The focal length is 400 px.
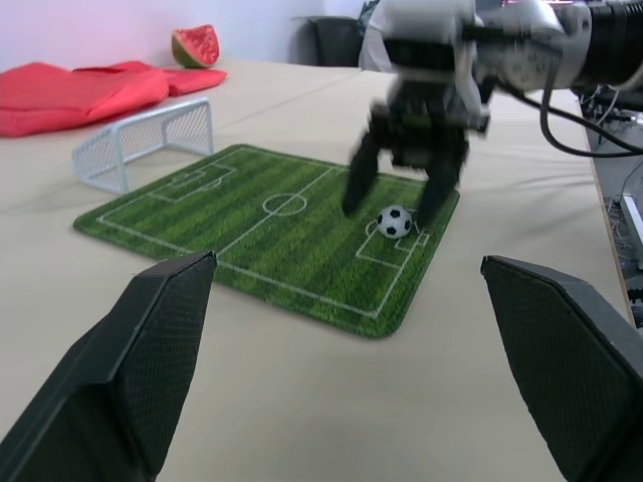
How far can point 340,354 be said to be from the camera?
18.2cm

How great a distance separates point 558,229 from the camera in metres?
0.283

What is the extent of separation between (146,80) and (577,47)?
500 millimetres

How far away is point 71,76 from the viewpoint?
566 millimetres

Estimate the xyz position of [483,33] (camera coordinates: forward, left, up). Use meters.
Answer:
(0.211, -0.088, 0.113)

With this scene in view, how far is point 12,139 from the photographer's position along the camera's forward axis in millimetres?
435

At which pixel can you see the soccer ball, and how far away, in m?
(394, 222), 0.260 m

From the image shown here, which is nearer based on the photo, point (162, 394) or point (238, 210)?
point (162, 394)

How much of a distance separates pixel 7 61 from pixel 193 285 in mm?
740

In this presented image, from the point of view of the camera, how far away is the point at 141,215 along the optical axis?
11.16 inches

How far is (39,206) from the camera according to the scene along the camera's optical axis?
0.300m

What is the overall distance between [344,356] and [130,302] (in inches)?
5.01

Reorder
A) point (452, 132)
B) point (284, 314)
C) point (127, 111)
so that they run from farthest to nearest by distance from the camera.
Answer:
1. point (127, 111)
2. point (452, 132)
3. point (284, 314)

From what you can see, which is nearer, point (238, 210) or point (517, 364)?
point (517, 364)

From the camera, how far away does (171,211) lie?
0.290 metres

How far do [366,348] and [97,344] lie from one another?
0.459ft

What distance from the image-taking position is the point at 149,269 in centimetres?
8.0

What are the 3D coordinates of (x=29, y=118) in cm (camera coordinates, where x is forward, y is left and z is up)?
(43.9, 32.9, 13.9)
